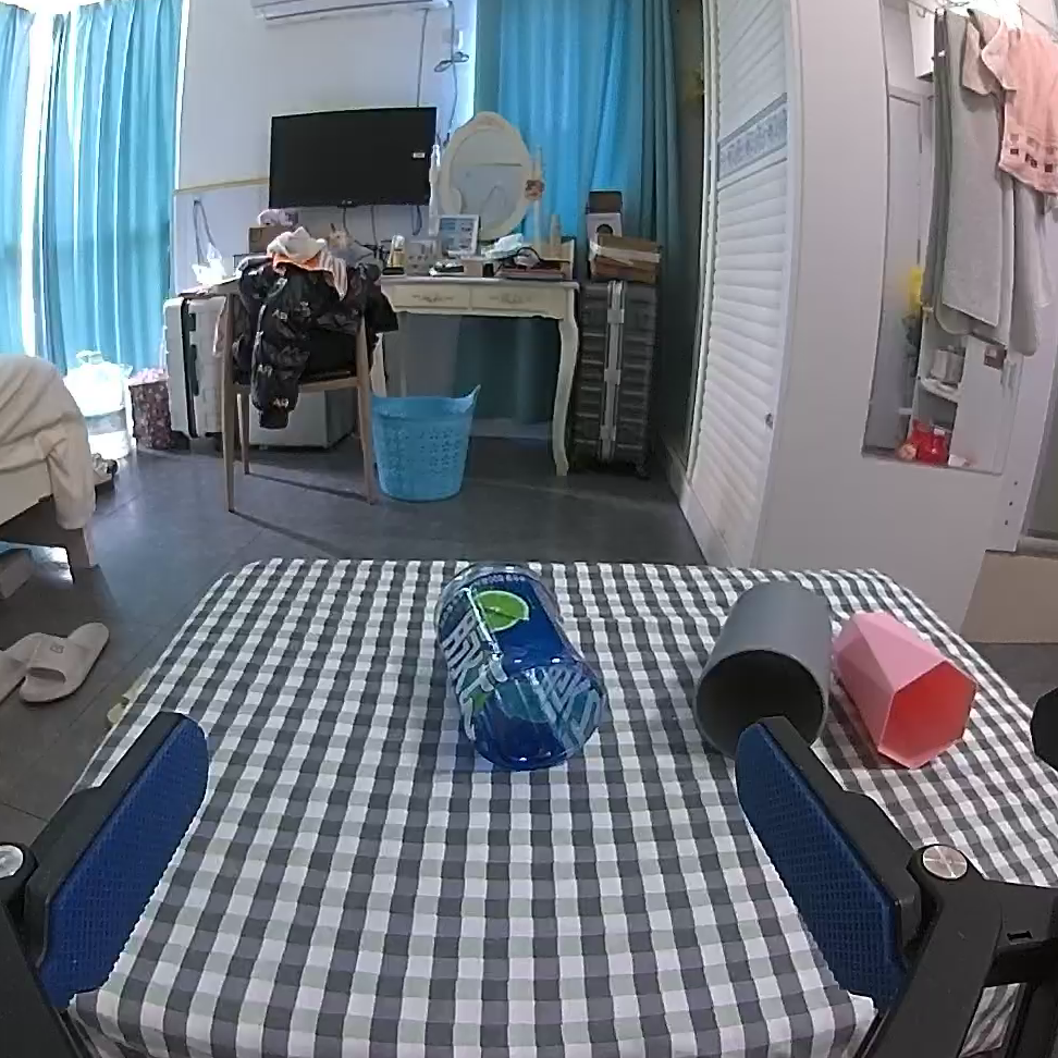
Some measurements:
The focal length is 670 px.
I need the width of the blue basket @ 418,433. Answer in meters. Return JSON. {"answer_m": 0.301}
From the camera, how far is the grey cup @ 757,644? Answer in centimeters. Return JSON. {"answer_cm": 30.6}
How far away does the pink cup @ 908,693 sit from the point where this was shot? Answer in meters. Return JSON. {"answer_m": 0.293}
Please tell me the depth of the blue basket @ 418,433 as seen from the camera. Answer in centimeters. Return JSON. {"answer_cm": 210.0}
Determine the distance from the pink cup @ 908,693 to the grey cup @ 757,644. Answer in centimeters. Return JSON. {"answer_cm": 9.7}
